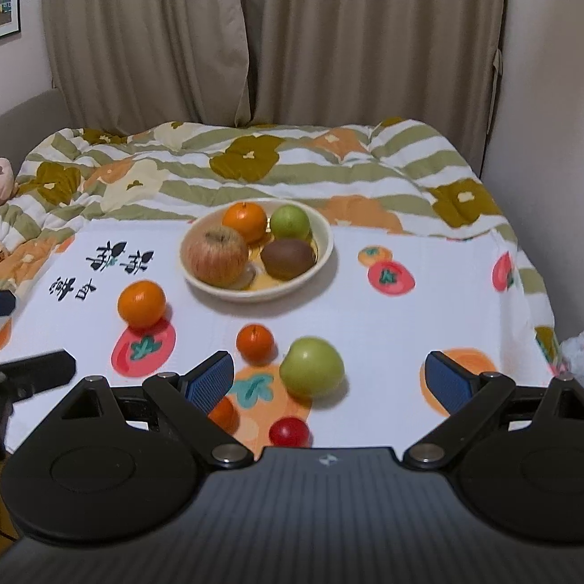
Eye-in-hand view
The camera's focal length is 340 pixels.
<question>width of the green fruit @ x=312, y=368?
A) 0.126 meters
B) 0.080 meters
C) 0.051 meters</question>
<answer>C</answer>
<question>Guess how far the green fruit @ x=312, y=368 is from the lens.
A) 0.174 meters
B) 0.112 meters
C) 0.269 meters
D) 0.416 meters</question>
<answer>C</answer>
